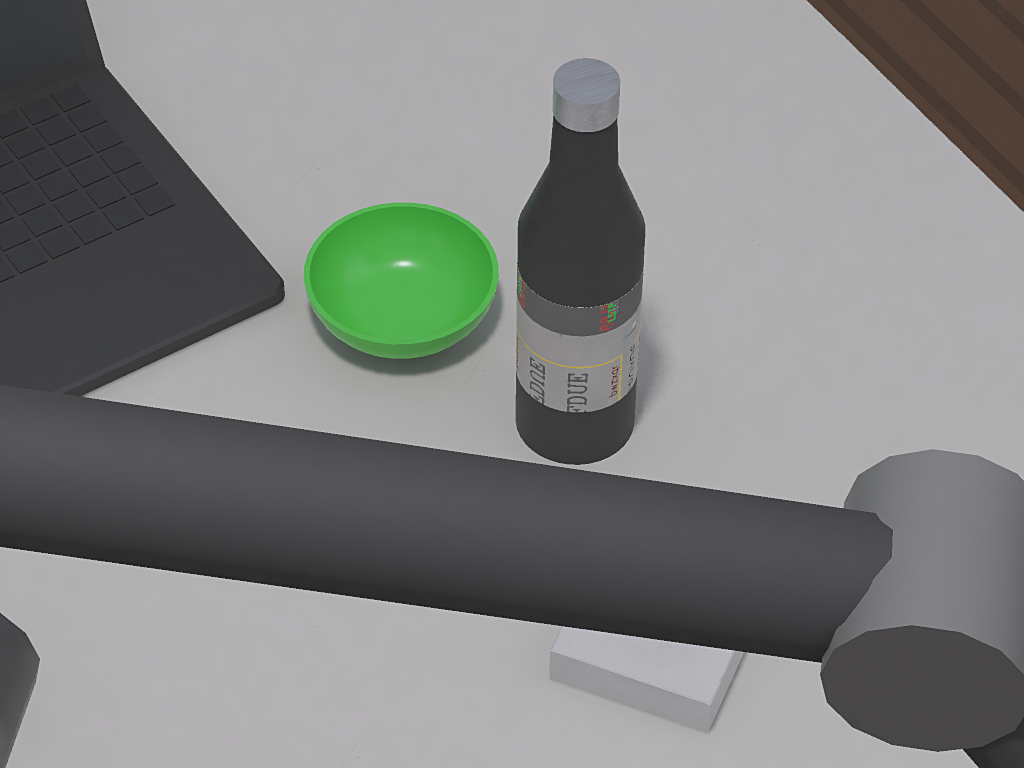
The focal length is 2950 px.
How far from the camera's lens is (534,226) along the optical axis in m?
1.363

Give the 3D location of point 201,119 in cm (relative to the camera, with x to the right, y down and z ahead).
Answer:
(-17.1, -14.6, 162.6)

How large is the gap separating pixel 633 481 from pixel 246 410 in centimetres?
48.5

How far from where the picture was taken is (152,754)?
1.350 metres

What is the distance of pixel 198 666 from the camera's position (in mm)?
1383

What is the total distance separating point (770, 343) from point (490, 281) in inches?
5.82

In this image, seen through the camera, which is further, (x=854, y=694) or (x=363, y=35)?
(x=363, y=35)

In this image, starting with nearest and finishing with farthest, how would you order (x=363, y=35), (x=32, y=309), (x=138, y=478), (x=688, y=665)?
(x=138, y=478), (x=688, y=665), (x=32, y=309), (x=363, y=35)

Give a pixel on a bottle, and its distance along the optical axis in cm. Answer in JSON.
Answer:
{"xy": [579, 280], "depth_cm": 136.5}

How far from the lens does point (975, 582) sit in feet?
3.336

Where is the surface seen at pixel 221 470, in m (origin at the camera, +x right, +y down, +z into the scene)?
(-0.099, 0.029, 1.004)

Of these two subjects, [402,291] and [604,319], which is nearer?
[604,319]

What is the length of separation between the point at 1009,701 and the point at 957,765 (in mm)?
332

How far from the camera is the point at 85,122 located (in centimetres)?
160.5

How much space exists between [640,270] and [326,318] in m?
0.182

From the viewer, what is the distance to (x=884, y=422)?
1485 millimetres

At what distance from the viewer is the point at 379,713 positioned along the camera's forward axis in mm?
1366

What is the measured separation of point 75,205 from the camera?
156.4 centimetres
